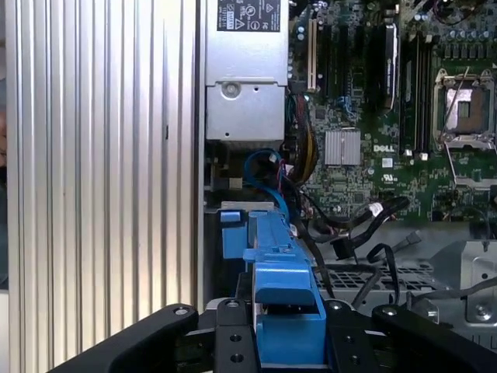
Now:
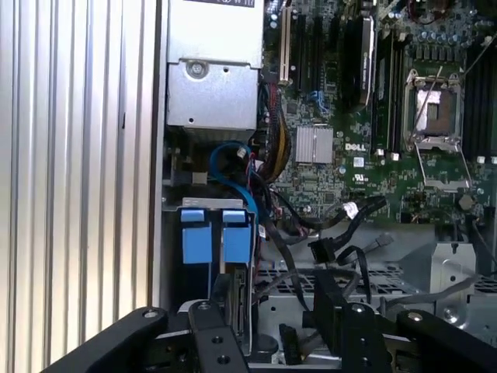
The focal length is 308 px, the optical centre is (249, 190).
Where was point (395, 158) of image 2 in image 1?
[424, 158]
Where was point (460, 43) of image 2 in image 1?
[492, 38]
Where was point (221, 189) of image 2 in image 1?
[255, 192]
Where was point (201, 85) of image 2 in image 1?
[235, 103]
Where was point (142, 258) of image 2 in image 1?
[186, 255]
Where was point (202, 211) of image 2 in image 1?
[238, 213]
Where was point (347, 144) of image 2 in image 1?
[375, 146]
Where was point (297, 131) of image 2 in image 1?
[326, 135]
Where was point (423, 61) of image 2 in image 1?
[452, 59]
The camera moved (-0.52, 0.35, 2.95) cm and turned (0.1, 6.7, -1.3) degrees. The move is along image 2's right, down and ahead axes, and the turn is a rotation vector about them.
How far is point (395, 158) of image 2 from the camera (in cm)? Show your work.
Match in image 1: (424, 158)
Lens distortion: small
With the camera's turn undone = (424, 158) rotated by (-0.1, -6.7, 1.3) degrees = (380, 164)
Parallax in x = 380 - 395 = -15 px
Pixels from centre = 380 - 249 = 131 px
Depth = (focal length * move right - pixels from centre * move ahead) / parallax = (308 * (-0.52) - 131 * 2.95) / (-15) = (-160.16 - 386.45) / (-15) = -546.61 / (-15) = 36.4 cm
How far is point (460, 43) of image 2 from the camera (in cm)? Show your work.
Match in image 1: (492, 38)
Lens distortion: small
With the camera's turn undone = (492, 38) rotated by (-0.1, -6.7, 1.3) degrees = (441, 55)
Parallax in x = 441 - 460 = -19 px
Pixels from centre = 441 - 249 = 192 px
Depth = (focal length * move right - pixels from centre * move ahead) / parallax = (308 * (-0.52) - 192 * 2.95) / (-19) = (-160.16 - 566.4) / (-19) = -726.56 / (-19) = 38.2 cm
